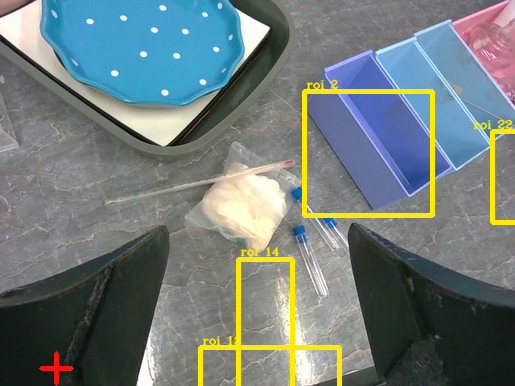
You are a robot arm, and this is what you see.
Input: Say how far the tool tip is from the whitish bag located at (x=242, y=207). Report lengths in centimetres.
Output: approx 17.8 cm
